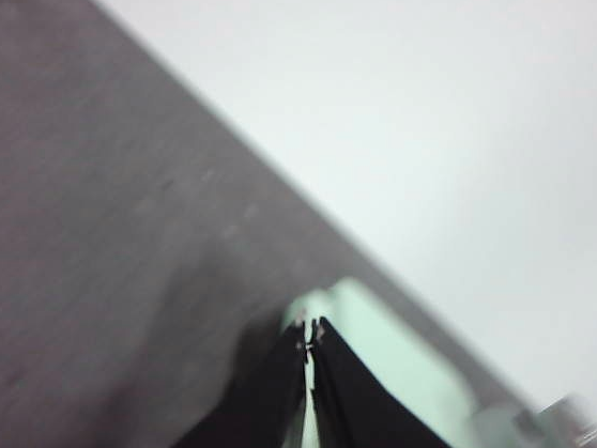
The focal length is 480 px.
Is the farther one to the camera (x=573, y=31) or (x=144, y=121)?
(x=573, y=31)

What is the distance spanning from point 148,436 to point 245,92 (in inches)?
20.67

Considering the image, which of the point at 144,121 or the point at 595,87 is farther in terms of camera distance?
the point at 595,87

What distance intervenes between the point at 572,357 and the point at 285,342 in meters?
0.965

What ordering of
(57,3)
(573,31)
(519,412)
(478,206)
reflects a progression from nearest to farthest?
(519,412)
(57,3)
(573,31)
(478,206)

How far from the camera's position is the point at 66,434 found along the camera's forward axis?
234mm

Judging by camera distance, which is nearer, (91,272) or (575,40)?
(91,272)

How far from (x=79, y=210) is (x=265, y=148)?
0.414 meters

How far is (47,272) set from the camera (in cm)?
28.7

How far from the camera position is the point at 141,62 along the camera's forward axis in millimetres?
612

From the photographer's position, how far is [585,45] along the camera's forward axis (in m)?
0.661

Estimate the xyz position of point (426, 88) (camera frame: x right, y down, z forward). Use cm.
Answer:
(18.2, -19.4, 68.8)

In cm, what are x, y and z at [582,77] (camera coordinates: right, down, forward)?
(40.1, -20.7, 67.9)

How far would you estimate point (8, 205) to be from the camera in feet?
0.979

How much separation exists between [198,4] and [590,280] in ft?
2.485

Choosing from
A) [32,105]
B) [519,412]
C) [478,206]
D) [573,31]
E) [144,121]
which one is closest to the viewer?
[519,412]

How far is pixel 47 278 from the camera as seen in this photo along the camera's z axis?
28.4cm

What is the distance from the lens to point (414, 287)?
83.4cm

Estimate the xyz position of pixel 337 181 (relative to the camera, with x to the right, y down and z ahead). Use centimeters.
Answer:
(6.1, -6.7, 75.2)

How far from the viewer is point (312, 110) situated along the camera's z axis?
2.305ft

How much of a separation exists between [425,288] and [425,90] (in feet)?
1.109

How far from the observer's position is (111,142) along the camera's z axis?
43.3 centimetres

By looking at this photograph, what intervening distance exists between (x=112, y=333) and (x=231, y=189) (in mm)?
283
